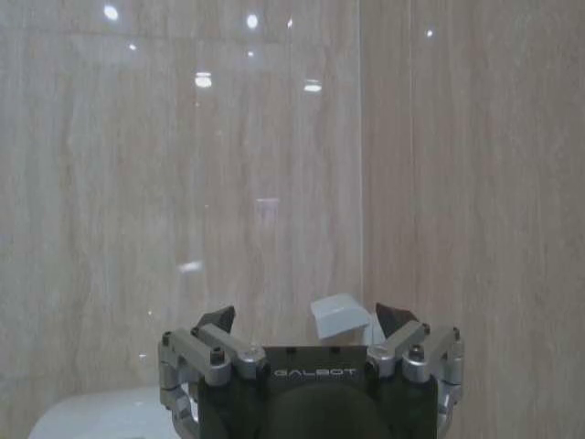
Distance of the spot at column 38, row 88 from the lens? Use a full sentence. The spot at column 38, row 88 lies at roughly 66.1 centimetres from the camera.
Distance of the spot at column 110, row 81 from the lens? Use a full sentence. The spot at column 110, row 81 lies at roughly 67.7 centimetres from the camera.
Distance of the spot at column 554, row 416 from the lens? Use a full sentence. The spot at column 554, row 416 lies at roughly 26.3 centimetres from the camera.
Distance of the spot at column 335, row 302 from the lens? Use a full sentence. The spot at column 335, row 302 lies at roughly 65.1 centimetres from the camera.
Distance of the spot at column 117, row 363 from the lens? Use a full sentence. The spot at column 117, row 363 lies at roughly 67.4 centimetres from the camera.
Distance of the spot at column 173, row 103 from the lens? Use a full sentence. The spot at column 173, row 103 lies at roughly 69.4 centimetres from the camera.
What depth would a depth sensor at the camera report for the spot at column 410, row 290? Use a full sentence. From the viewpoint of this photo, the spot at column 410, row 290 is 51.0 centimetres away.
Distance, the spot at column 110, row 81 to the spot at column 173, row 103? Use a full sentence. Measured point to point, the spot at column 110, row 81 and the spot at column 173, row 103 are 14.3 centimetres apart.
